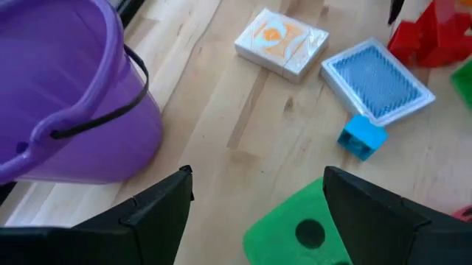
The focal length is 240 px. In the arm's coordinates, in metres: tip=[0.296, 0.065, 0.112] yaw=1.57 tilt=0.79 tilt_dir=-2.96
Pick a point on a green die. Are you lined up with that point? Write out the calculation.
Green die: pixel (299, 228)
Where the gripper would land if lowered straight down: (273, 209)
Error right in the image ≈ 0.018 m
Error up in the image ≈ -0.021 m
Image right, in the arm's axes = (cos(yaw), sin(yaw)) = (cos(1.57), sin(1.57)) = (0.001, 1.000)
Image up, in the arm's axes = (-sin(yaw), cos(yaw)) = (-1.000, 0.001)
Move = error right × image right + error up × image up = 0.018 × (0.001, 1.000) + (-0.021) × (-1.000, 0.001) = (0.021, 0.018) m
New position = tip + move = (0.296, 0.065) + (0.021, 0.018) = (0.317, 0.083) m
Length of the move = √(0.021² + 0.018²) = 0.028 m
Lined up (within 0.02 m)? 0.028 ≥ 0.02, so no
